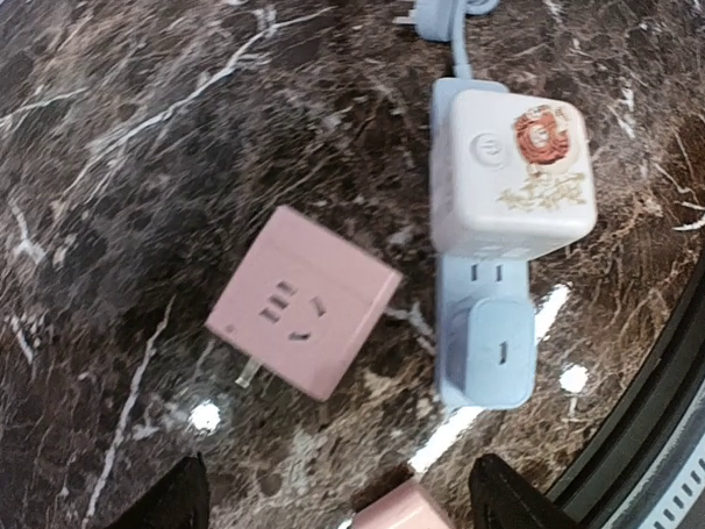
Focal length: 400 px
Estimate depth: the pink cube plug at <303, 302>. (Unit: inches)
It's 6.1 inches away.
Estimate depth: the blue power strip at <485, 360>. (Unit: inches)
It's 5.5 inches away.
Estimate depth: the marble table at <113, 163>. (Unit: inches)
It's 9.0 inches away.
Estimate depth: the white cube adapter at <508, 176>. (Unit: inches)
It's 5.1 inches away.
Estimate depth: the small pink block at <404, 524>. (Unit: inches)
It's 6.6 inches away.
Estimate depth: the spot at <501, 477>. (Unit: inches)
It's 3.1 inches away.
